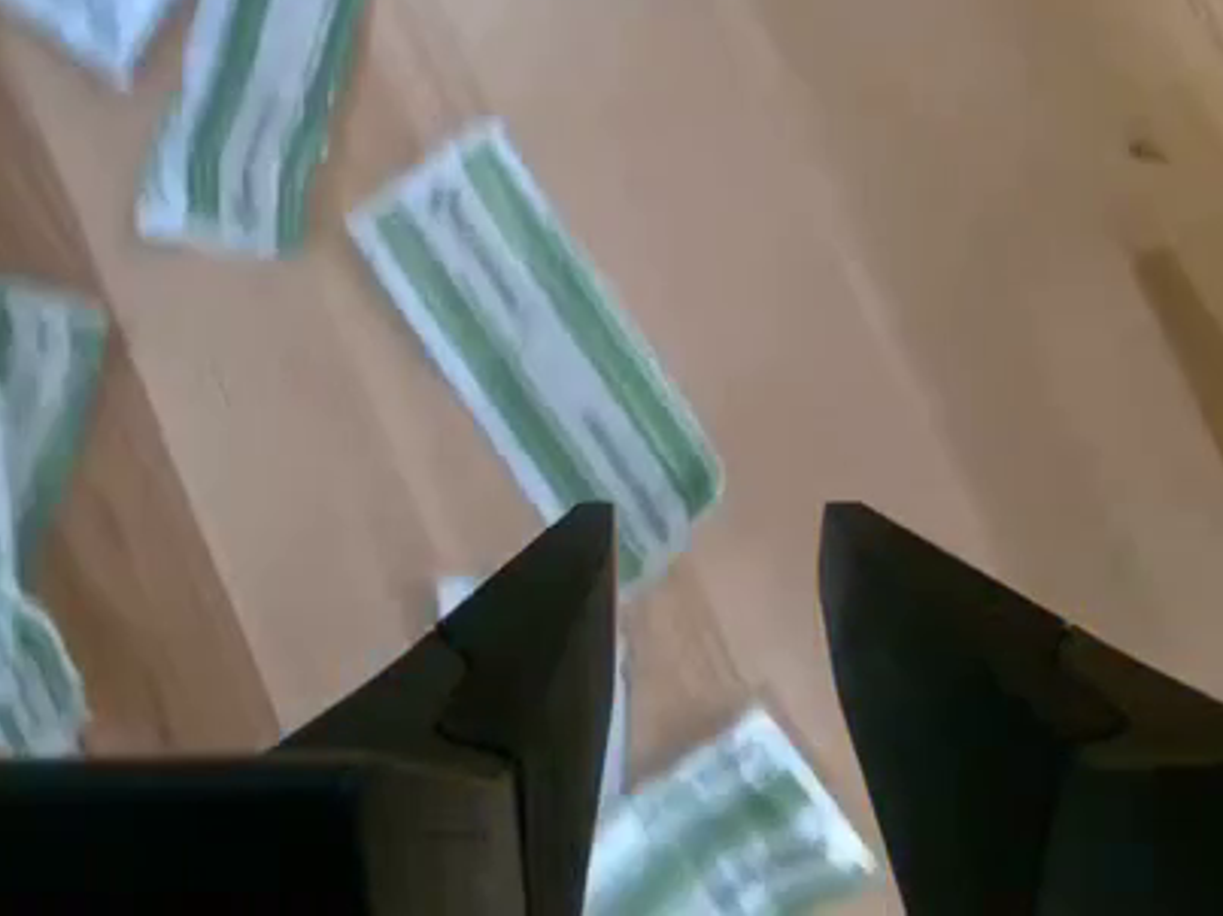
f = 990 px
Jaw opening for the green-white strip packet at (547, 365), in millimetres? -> It's about 33 mm across.
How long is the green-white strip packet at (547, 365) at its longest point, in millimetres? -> Roughly 85 mm at its longest.
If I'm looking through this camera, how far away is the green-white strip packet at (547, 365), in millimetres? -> It's roughly 182 mm from the lens.
